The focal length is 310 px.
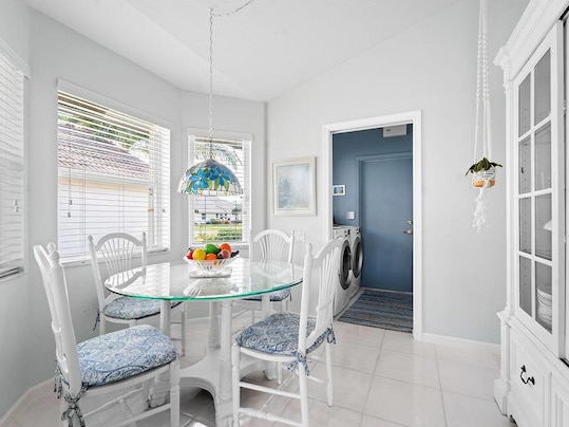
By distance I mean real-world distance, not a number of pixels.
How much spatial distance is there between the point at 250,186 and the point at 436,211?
1.98m

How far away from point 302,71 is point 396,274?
2.94m

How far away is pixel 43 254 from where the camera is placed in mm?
1385

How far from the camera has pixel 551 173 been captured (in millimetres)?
1280

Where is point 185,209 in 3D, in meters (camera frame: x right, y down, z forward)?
(-1.07, -0.04, 3.36)

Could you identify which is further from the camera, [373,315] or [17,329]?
[373,315]

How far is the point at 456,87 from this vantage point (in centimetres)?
262

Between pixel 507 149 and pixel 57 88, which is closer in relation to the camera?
pixel 507 149

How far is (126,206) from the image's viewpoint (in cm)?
280

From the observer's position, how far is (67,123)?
231 cm

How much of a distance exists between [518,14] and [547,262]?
2226mm

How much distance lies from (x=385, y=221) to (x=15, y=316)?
3.97m

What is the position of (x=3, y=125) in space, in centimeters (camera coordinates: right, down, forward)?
(-161, -50, 181)

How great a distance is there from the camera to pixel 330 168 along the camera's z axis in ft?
10.7

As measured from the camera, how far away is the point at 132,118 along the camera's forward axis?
2.83 m

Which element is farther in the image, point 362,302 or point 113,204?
point 362,302

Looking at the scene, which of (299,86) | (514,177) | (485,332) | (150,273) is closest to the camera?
(514,177)

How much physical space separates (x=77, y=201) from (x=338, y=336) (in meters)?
2.47

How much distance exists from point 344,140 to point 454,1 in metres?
2.13

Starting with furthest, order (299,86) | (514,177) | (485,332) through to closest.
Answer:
(299,86), (485,332), (514,177)

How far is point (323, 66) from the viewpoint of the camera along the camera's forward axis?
10.3ft

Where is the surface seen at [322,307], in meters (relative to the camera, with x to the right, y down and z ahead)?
(0.20, 0.49, 1.61)

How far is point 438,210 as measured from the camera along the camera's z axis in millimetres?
2706
